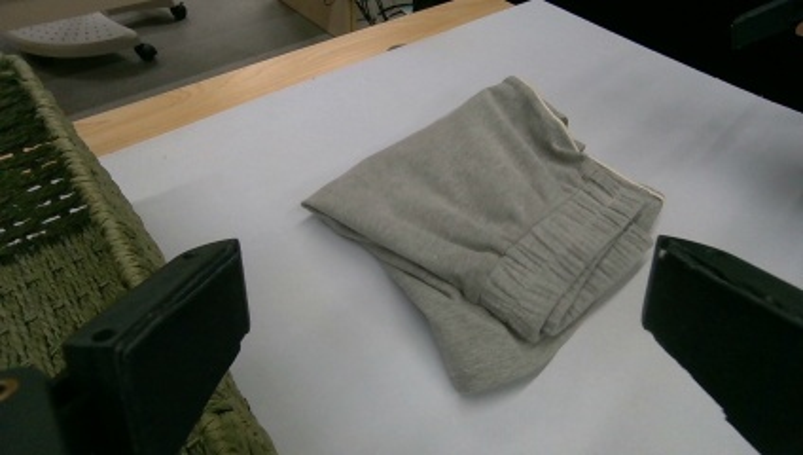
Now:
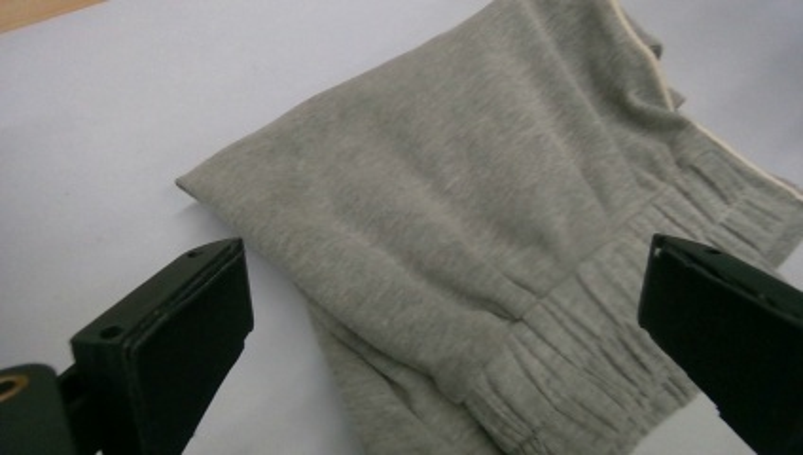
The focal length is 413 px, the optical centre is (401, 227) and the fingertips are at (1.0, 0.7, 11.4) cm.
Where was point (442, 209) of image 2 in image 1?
[455, 209]
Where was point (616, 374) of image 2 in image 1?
[556, 277]
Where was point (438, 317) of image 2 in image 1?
[462, 252]
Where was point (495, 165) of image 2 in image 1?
[482, 184]
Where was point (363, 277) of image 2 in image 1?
[420, 238]
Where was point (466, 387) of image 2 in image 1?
[480, 286]
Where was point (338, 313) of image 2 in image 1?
[409, 255]
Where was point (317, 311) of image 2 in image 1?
[394, 259]
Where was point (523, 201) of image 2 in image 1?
[499, 200]
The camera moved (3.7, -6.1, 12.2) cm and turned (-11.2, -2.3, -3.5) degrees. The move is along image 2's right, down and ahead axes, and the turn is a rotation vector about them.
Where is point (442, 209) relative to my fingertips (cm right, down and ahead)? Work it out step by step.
Same point in image 1: (455, 209)
Lens distortion: small
Without the rotation = (455, 209) rotated by (11.2, 2.3, 3.5) degrees = (477, 130)
Shift in y = 130 - 209 = -79 px
Pixels from centre = 130 - 227 = -97 px
Depth = (focal length * move down - pixels from centre * move ahead) / shift = (413 * (-6.1) - (-97) * 12.2) / (-79) = (-2519.3 - (-1183.4)) / (-79) = -1335.9 / (-79) = 16.9 cm
Right of the camera = (x - centre x) * depth / focal length = (442 - 401) * 16.9 / 413 = 1.7 cm
Down from the camera = (y - centre y) * depth / focal length = (209 - 227) * 16.9 / 413 = -0.7 cm
Offset = (right, down, depth) - fingertips = (1.7, -0.7, 16.9) - (1.0, 0.7, 11.4) = (0.7, -1.4, 5.5) cm
Would closing now pinch that exact spot? no
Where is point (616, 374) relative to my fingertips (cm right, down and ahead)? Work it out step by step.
Same point in image 1: (556, 277)
Lens distortion: small
Without the rotation = (556, 277) rotated by (11.2, 2.3, 3.5) degrees = (573, 206)
Shift in y = 206 - 374 = -168 px
Pixels from centre = 206 - 227 = -21 px
Depth = (focal length * move down - pixels from centre * move ahead) / shift = (413 * (-6.1) - (-21) * 12.2) / (-168) = (-2519.3 - (-256.2)) / (-168) = -2263.1 / (-168) = 13.5 cm
Right of the camera = (x - centre x) * depth / focal length = (616 - 401) * 13.5 / 413 = 7.0 cm
Down from the camera = (y - centre y) * depth / focal length = (374 - 227) * 13.5 / 413 = 4.8 cm
Offset = (right, down, depth) - fingertips = (7.0, 4.8, 13.5) - (1.0, 0.7, 11.4) = (6.0, 4.1, 2.1) cm
Would closing now pinch that exact spot? no
